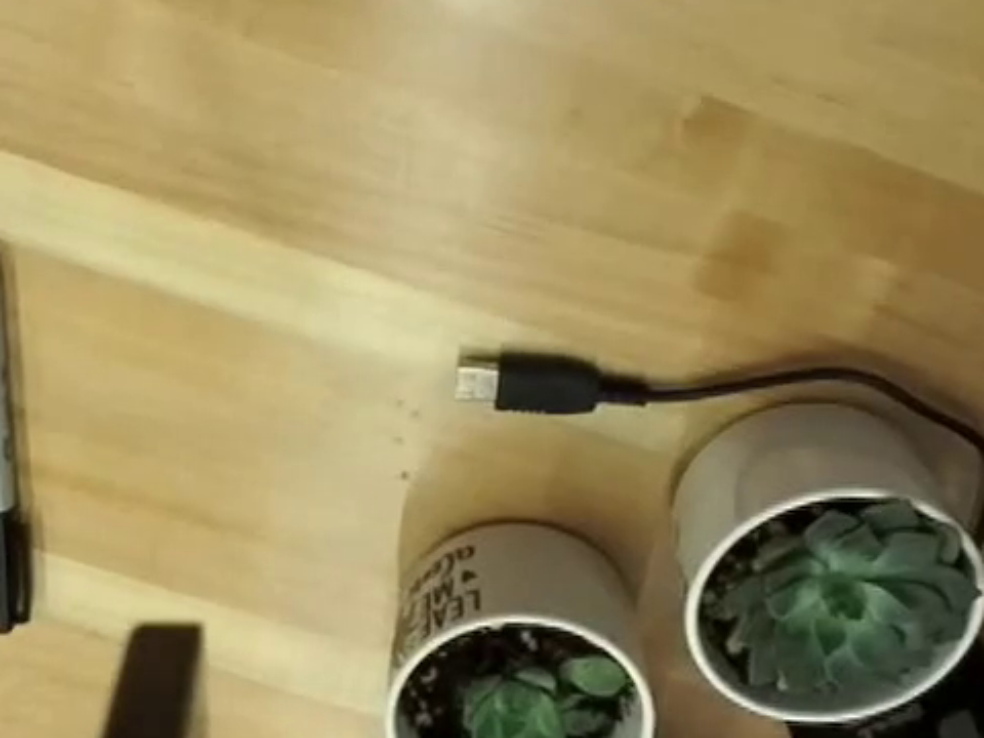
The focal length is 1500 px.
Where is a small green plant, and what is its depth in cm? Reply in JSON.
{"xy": [845, 603], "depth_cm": 41.4}
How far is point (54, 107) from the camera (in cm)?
41.5
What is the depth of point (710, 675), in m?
0.425
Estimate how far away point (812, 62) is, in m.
0.393
